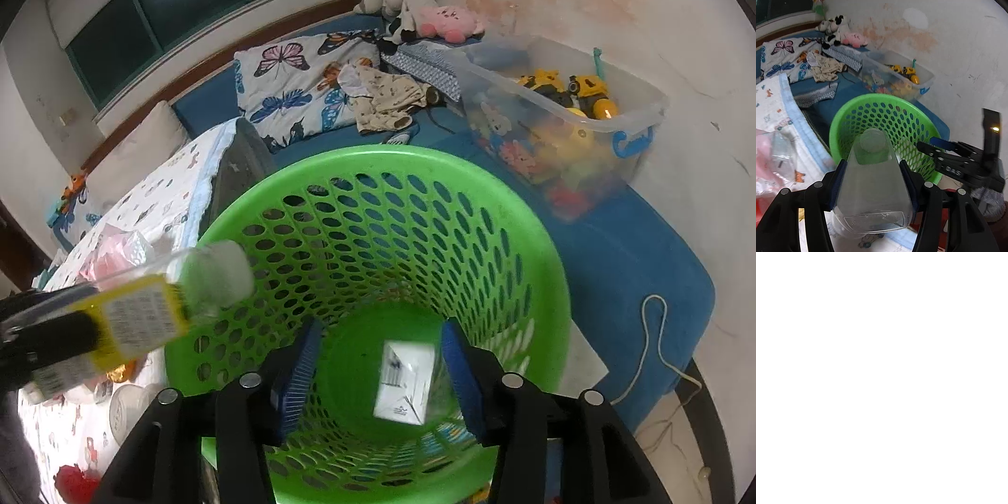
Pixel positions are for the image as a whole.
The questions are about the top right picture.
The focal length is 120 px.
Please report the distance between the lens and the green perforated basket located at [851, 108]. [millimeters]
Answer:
265
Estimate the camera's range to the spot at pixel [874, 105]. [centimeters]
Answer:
32.4
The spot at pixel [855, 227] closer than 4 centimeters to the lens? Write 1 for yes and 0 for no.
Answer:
0
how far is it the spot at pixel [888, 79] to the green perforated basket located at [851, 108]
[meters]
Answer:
0.450
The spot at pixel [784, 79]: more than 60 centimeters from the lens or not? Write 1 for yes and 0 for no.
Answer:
0
